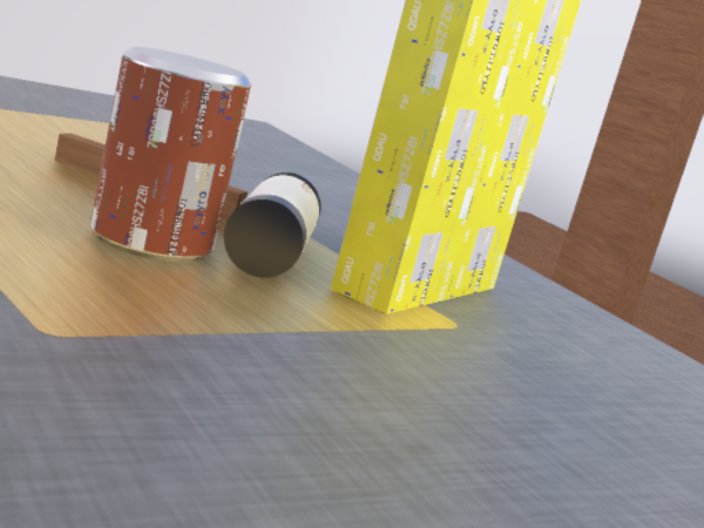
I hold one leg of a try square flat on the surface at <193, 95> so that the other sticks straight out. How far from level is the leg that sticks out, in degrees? 0
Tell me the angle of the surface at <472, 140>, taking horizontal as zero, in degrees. 90
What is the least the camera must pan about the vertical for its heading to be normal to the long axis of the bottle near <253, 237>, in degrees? 86
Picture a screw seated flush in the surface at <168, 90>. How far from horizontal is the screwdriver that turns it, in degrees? 0
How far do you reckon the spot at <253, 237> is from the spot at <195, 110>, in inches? 3.2
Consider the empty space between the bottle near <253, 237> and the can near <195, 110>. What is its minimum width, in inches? 0.2
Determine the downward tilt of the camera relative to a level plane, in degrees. 15
